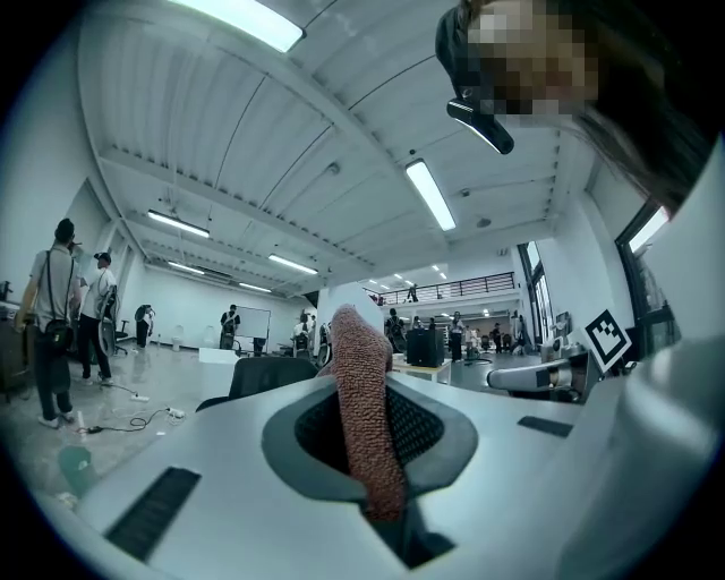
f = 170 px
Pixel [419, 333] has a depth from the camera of 221.0 cm.
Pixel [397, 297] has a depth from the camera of 585.9 cm.
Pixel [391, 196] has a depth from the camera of 216.3 cm.
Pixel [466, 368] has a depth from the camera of 392.8 cm.
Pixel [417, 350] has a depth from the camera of 218.1 cm.
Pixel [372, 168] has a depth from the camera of 173.9 cm.
